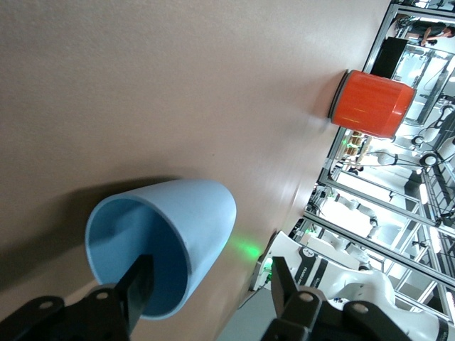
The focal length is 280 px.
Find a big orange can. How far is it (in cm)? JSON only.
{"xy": [370, 104], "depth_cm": 80.8}
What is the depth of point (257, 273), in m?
0.87
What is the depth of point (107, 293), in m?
0.11
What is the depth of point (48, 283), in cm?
16.1
